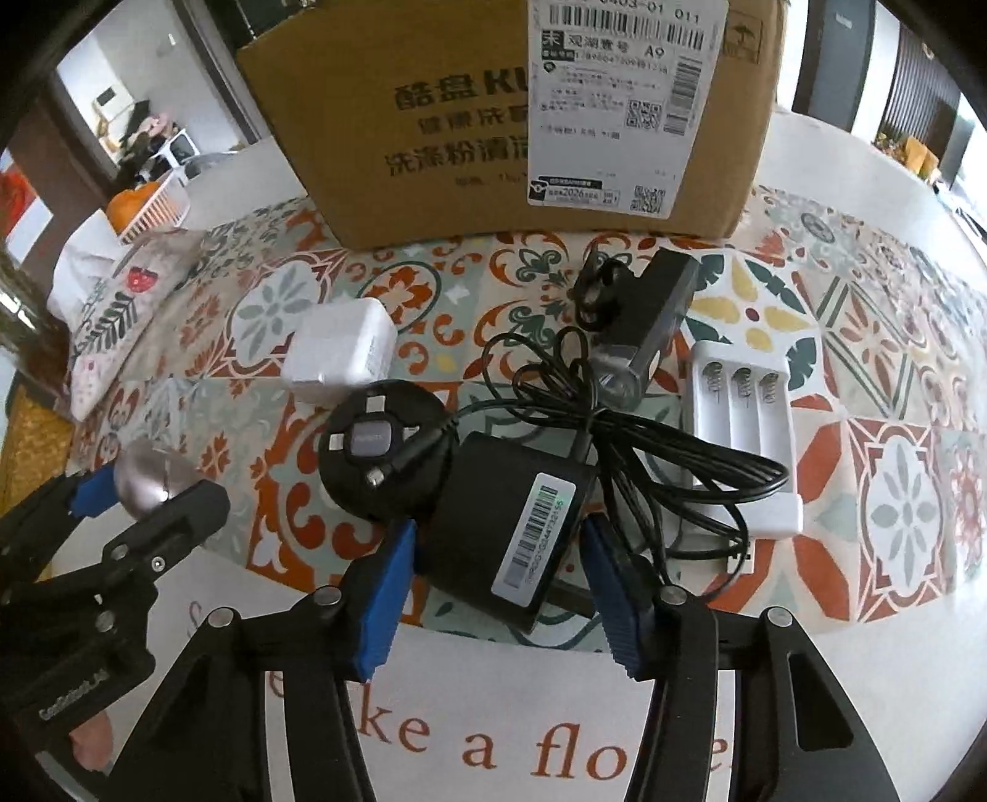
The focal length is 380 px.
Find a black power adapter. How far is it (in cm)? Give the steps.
Position in the image: (495, 541)
Edges: (466, 602), (536, 449)
Apparent span = √((536 - 466)² + (602 - 449)²) = 168 px
True span ≈ 4.9 cm
Distance = focal length · true span / apparent span = 380 · 4.9 / 168 = 11.1 cm
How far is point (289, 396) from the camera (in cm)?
17.7
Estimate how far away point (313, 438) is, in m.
0.164
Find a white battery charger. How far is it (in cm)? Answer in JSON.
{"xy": [340, 349], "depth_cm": 14.5}
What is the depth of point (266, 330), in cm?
20.0
